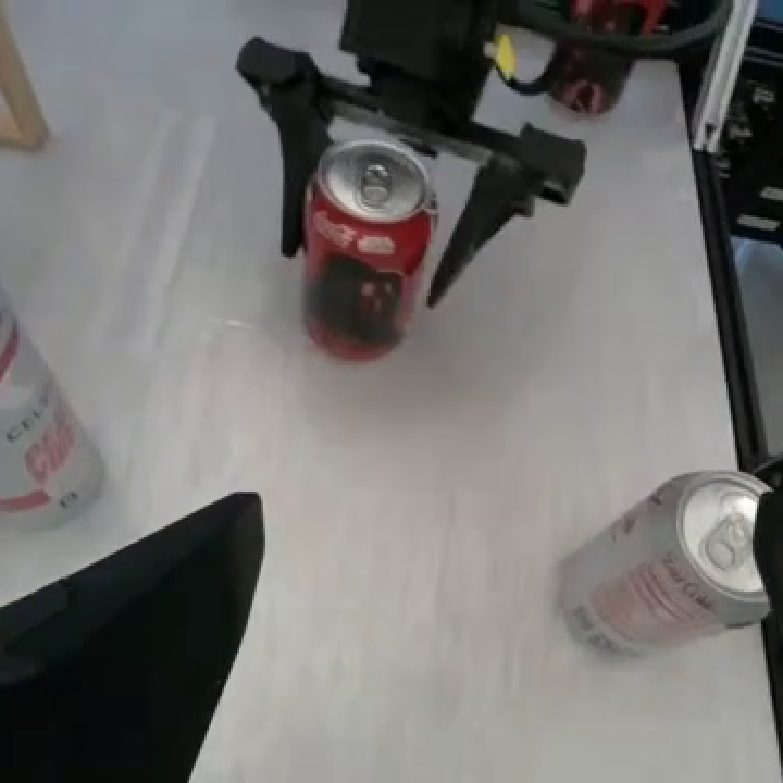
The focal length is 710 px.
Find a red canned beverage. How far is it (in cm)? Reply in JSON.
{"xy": [370, 205], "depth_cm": 32.2}
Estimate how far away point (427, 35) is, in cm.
29.3
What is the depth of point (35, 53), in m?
0.490
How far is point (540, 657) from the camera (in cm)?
36.6
